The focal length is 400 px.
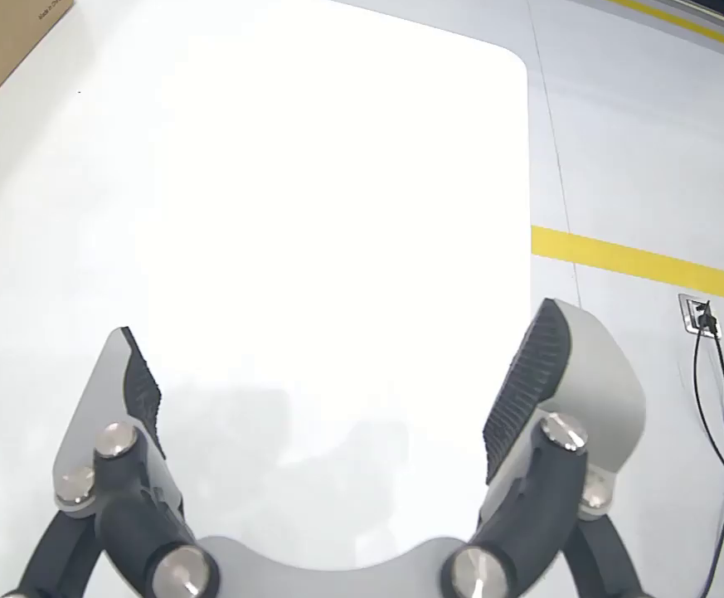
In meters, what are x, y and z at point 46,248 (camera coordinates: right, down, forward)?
(-0.200, -0.030, 0.243)

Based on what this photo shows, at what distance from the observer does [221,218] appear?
0.892 ft

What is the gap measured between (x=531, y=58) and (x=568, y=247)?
2.745 ft

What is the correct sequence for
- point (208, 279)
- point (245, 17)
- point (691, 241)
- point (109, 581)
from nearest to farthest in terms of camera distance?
point (109, 581) < point (208, 279) < point (245, 17) < point (691, 241)

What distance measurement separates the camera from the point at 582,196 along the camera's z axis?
4.185 feet

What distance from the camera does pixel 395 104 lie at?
34.4cm

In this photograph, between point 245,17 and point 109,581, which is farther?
point 245,17

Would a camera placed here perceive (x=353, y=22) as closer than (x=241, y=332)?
No

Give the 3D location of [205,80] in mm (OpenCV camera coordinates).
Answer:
(-132, -179, 322)

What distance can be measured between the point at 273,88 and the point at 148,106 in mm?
100

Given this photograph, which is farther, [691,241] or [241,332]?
[691,241]

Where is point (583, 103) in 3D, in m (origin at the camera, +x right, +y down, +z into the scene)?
(0.818, -0.716, 1.471)

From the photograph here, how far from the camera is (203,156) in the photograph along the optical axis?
0.290 m

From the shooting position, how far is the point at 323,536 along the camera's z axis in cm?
21.0

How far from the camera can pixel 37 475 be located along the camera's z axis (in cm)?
19.7

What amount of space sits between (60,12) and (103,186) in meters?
0.199

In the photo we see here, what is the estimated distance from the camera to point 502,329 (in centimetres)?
27.2

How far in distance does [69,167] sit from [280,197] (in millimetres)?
148

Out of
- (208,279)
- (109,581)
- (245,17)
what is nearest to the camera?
(109,581)

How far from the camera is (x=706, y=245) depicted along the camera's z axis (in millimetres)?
1301

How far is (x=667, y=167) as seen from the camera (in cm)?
141.7

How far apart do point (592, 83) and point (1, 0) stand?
5.991 ft

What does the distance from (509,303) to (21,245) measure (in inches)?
12.60
